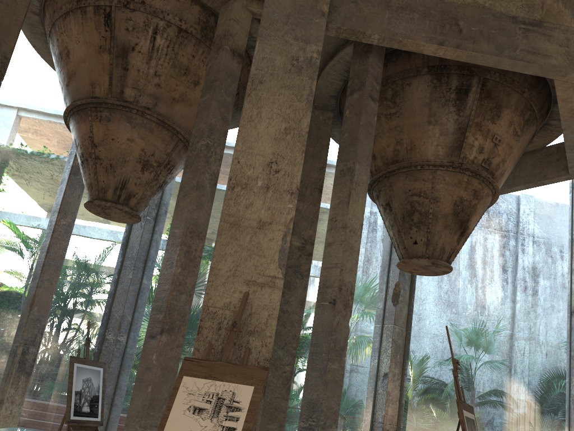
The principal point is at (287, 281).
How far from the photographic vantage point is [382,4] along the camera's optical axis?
5933 mm

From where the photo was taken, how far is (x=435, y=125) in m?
6.81

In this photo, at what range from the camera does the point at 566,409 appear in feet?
133

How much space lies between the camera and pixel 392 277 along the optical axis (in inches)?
396

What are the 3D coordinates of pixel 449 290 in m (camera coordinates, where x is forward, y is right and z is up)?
(49.87, 16.49, -0.83)

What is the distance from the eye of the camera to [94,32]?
6547 mm

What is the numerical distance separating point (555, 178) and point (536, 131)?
115 cm

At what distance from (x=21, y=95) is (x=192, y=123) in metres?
18.1

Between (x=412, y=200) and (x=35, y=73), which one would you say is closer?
(x=412, y=200)

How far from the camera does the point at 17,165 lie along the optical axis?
4087 cm

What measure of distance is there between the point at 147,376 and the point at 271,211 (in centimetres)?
234

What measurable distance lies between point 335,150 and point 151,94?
17.6 metres

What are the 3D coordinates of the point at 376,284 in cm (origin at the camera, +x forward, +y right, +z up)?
(4611, 842, -24)

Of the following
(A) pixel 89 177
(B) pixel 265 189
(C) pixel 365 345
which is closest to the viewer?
(B) pixel 265 189

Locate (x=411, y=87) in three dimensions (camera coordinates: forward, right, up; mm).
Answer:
(6860, 1729, 2704)

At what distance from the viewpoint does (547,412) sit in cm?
4617

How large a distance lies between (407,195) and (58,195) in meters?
6.06

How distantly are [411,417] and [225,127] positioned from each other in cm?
4088

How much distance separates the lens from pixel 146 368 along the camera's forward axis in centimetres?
533

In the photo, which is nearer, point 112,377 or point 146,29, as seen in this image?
point 146,29

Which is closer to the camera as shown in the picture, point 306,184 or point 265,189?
point 265,189

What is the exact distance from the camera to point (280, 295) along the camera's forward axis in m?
4.09

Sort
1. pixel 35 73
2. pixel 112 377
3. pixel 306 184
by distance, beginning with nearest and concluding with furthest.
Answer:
pixel 306 184
pixel 112 377
pixel 35 73
